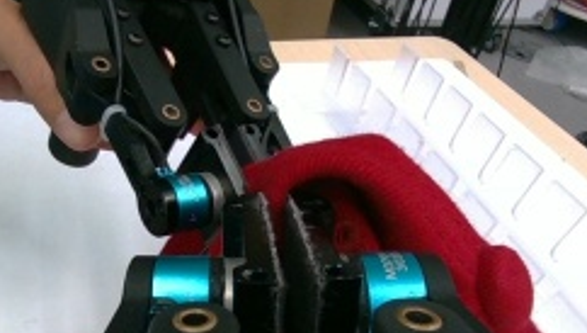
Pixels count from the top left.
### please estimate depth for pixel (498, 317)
9.5 cm

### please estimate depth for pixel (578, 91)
236.5 cm

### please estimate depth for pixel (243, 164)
15.3 cm

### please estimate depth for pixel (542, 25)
286.5 cm

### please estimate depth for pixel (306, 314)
8.1 cm

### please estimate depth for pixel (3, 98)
21.5 cm

